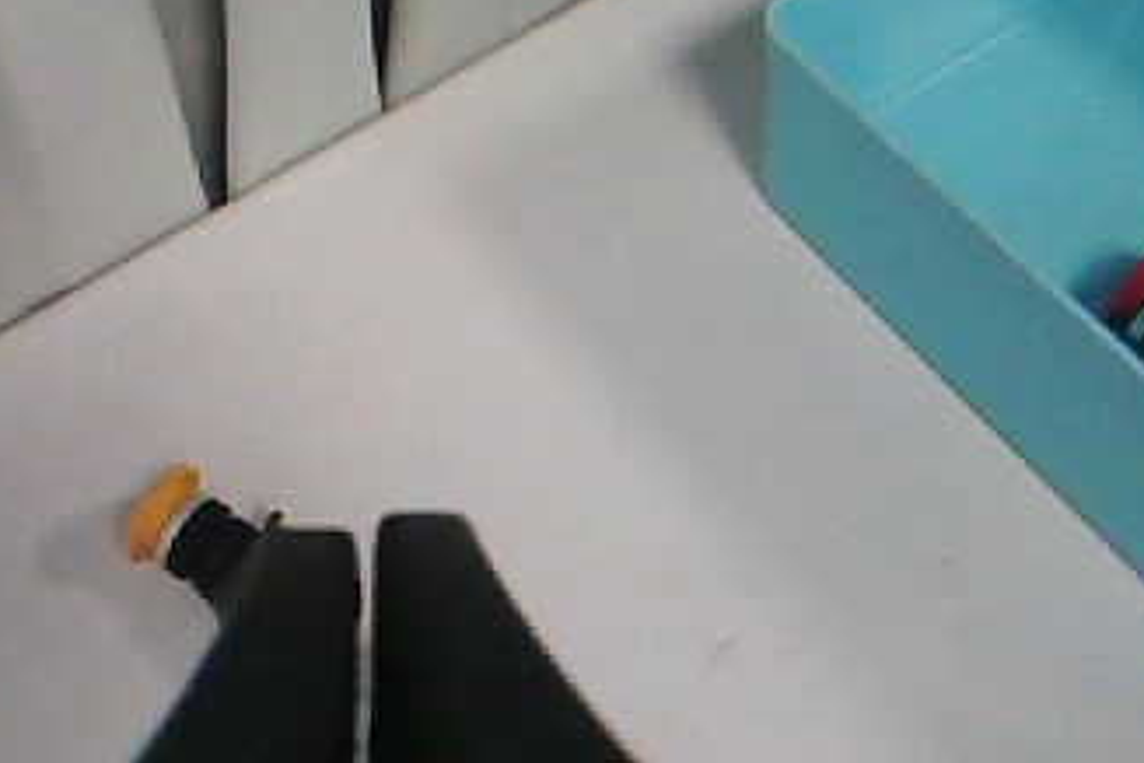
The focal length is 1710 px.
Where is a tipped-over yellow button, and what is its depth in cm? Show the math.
Position in the image: (173, 491)
Endpoints: (126, 555), (189, 466)
Size in pixels = sqrt((189 - 126)^2 + (555 - 466)^2) = 109 px
True size: about 3.5 cm
Distance from the camera = focal length * true size / size in pixels = 1710 * 3.5 / 109 = 54.9 cm
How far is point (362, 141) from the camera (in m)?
0.703
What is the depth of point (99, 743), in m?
0.567
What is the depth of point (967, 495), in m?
0.597
